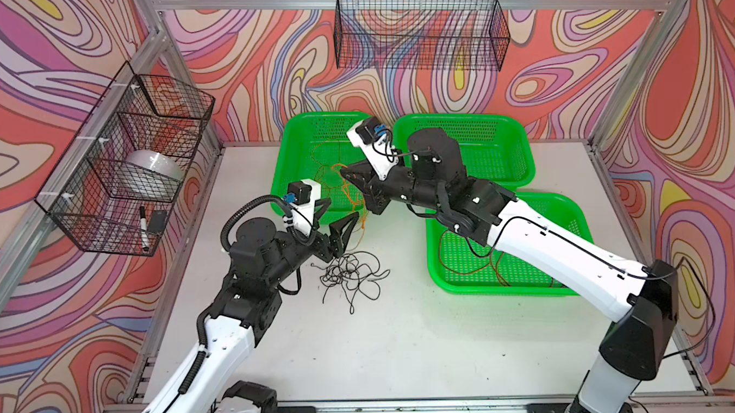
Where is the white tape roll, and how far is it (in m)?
(160, 172), 0.715 m
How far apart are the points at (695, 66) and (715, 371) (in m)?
0.653
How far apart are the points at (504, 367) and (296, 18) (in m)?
0.931
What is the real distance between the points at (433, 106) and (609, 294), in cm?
82.5
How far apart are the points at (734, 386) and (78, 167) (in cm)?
127.2
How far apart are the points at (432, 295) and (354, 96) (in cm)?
59.9
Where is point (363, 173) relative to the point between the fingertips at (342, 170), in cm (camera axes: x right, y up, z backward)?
4.1, -0.7, 6.1
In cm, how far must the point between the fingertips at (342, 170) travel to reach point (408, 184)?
14.9
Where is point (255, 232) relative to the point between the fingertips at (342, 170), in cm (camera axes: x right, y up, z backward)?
-11.2, -9.4, 11.9
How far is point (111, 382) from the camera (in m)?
0.781
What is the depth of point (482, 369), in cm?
82.2
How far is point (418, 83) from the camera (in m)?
1.140
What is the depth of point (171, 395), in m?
0.448
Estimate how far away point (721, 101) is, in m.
0.812
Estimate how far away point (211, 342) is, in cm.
51.2
